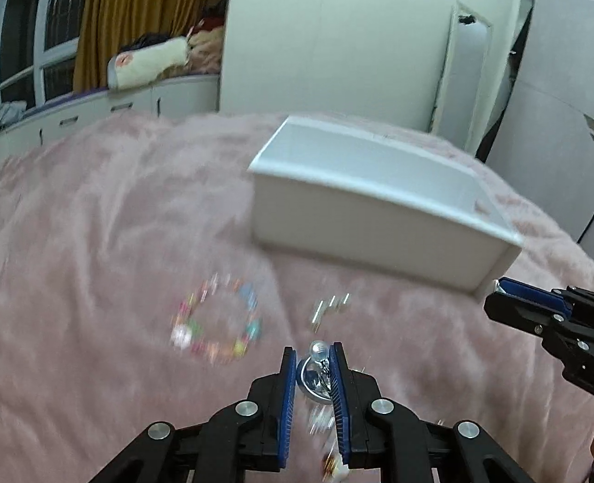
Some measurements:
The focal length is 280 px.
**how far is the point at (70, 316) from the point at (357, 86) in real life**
1483 mm

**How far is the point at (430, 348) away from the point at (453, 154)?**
698 mm

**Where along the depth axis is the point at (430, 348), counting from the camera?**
227 mm

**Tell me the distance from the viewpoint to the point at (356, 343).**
222 mm

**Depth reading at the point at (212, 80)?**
1296 mm

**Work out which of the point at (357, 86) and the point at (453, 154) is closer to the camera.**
the point at (453, 154)

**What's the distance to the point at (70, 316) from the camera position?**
173 mm

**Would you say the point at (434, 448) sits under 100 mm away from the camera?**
yes

